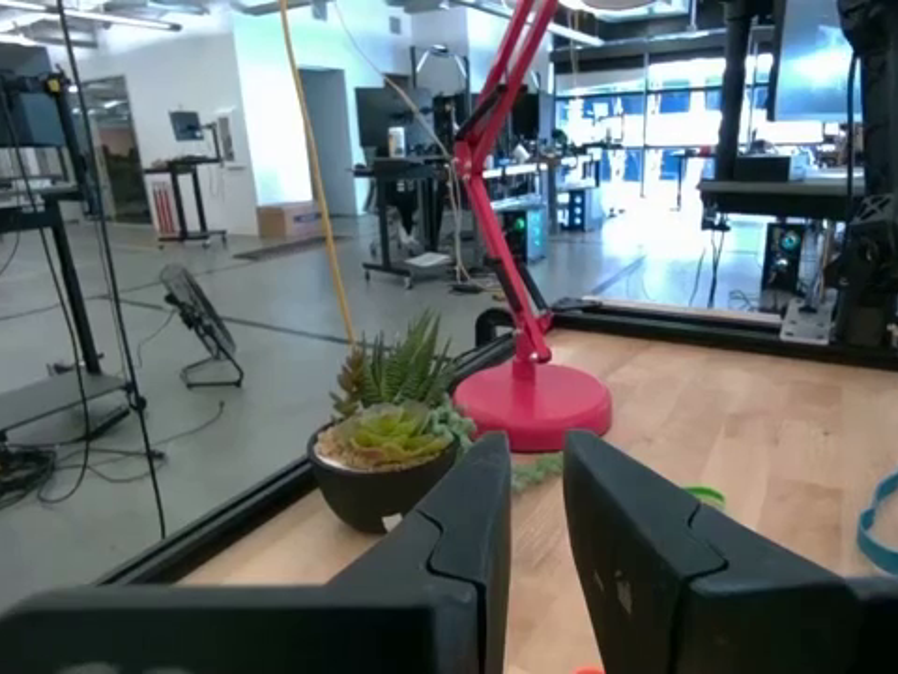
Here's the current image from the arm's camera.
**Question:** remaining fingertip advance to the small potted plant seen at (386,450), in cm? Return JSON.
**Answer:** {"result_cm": 23.0}

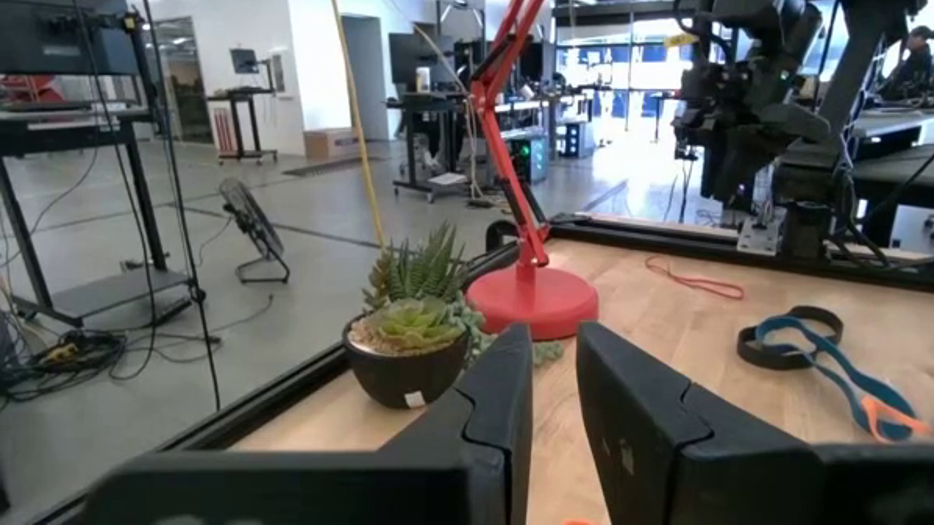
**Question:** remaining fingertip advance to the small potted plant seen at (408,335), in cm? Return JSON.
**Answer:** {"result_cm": 23.0}

